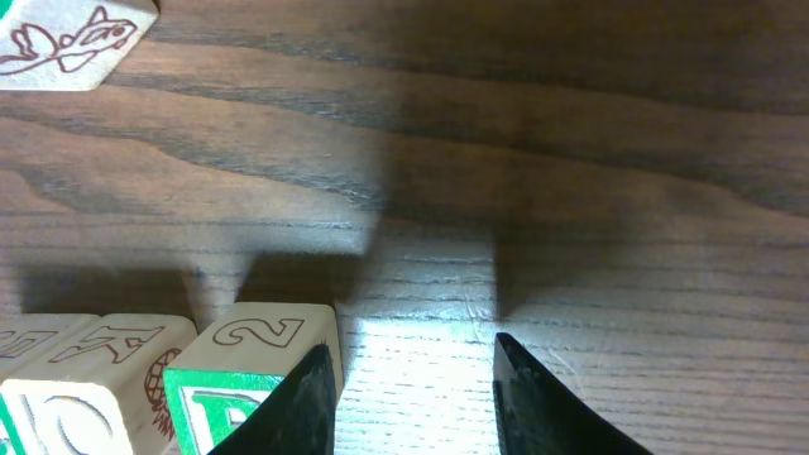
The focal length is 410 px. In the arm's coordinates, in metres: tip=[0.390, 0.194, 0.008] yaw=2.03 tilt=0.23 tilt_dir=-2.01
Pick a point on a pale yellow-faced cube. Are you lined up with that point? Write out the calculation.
Pale yellow-faced cube: at (68, 39)
Where the gripper would land: (408, 340)
Error right in the picture ≈ -0.067 m
Error up in the picture ≈ 0.073 m
Picture right, in the arm's axes = (cos(yaw), sin(yaw)) = (cos(2.03), sin(2.03)) = (-0.443, 0.896)
Picture up, in the arm's axes = (-sin(yaw), cos(yaw)) = (-0.896, -0.443)
Move = error right × picture right + error up × picture up = -0.067 × (-0.443, 0.896) + 0.073 × (-0.896, -0.443) = (-0.036, -0.092) m
Goal = tip + move = (0.390, 0.194) + (-0.036, -0.092) = (0.354, 0.102) m
Distance to move = √((-0.036)² + (-0.092)²) = 0.099 m
Lined up (within 0.02 m)? 0.099 ≥ 0.02, so no
